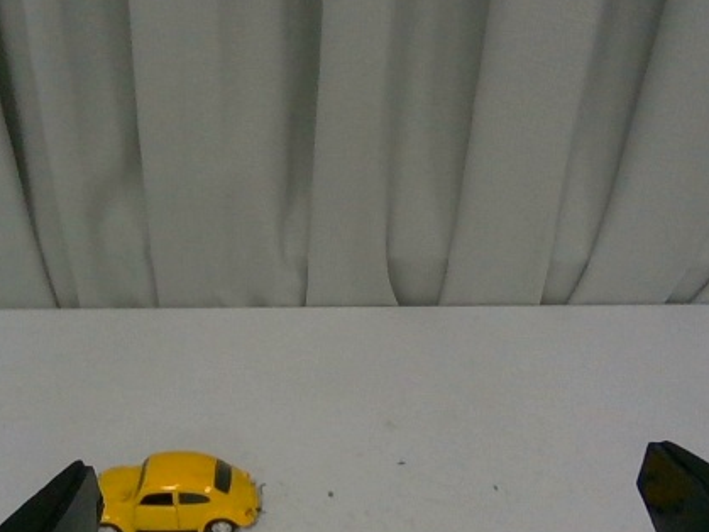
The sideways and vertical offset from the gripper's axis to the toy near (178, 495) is 7.0 cm left and 20.8 cm down.
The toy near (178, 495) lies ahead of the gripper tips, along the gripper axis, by 20.1 cm.
